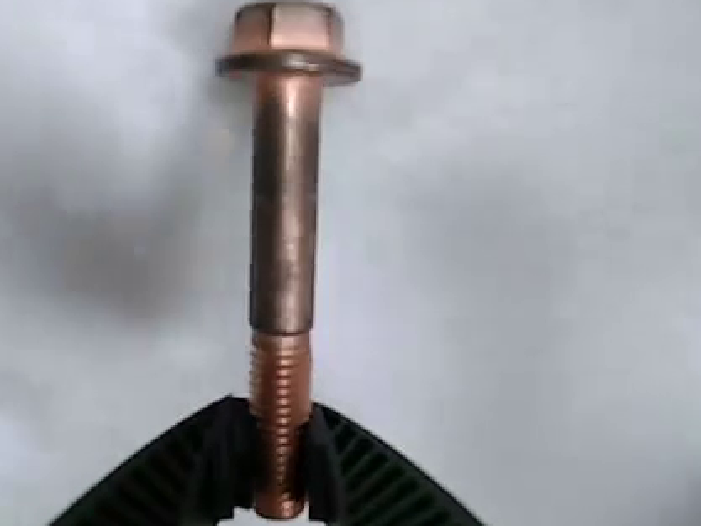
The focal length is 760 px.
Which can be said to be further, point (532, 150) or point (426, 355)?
point (426, 355)

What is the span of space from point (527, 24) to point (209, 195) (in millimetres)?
57

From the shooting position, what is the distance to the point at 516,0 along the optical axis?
11.5 centimetres

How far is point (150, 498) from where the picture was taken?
10.2 centimetres

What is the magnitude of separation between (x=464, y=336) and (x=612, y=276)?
3.0 cm

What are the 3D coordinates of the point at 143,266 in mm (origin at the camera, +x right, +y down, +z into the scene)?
(-38, 1, 139)

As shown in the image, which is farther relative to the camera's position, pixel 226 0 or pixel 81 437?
pixel 81 437

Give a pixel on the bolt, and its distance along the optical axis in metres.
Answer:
[288, 200], 0.111 metres

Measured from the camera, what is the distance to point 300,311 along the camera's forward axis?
0.117 metres

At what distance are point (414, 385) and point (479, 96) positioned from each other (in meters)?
0.064

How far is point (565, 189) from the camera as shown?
134 millimetres

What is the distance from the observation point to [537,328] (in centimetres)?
15.1

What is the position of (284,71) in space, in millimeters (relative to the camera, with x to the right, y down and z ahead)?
(-9, -26, 104)

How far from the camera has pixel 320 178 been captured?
13.0 cm

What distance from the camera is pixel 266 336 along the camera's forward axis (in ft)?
0.387

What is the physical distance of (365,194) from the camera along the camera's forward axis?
0.132 m

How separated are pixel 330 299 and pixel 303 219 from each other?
3.5 centimetres

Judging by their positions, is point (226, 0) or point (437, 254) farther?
point (437, 254)
